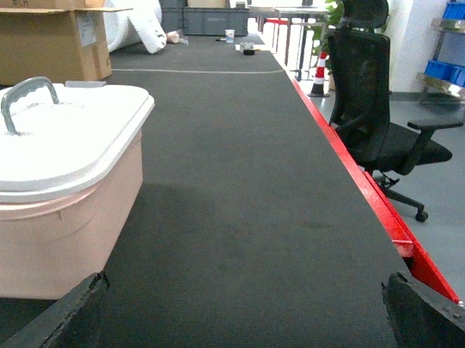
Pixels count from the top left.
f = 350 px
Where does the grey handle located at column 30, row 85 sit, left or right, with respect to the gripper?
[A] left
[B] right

[A] left

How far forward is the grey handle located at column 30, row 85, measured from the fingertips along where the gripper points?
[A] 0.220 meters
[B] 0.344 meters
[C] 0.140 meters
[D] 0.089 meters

[B] 0.344 meters

